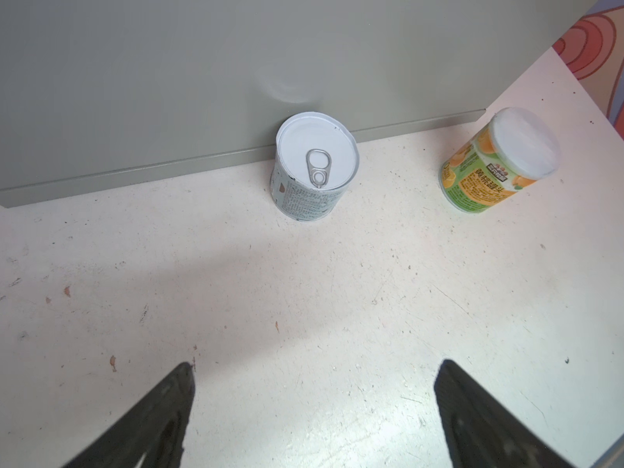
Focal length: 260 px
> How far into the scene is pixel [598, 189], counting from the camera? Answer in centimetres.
39.4
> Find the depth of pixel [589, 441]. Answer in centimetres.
26.1
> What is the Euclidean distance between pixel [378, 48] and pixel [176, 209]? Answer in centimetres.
21.4
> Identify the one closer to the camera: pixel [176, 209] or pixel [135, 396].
pixel [135, 396]
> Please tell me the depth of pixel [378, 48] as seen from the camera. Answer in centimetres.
20.3
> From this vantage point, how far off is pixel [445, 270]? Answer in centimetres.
28.6
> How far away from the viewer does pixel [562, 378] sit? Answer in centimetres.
27.7
